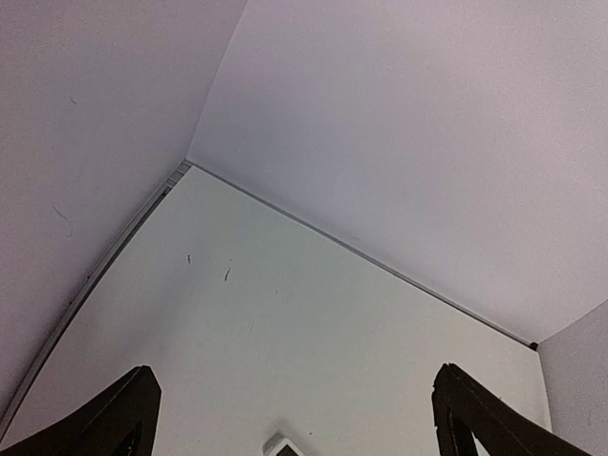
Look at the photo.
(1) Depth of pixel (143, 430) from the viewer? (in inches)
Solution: 3.2
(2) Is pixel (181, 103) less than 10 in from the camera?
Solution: No.
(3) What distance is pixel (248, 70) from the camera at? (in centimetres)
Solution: 45.9
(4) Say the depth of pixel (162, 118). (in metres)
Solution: 0.375
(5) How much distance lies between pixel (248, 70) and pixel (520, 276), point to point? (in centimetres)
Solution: 72.6
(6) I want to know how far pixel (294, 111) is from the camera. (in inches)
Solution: 19.5
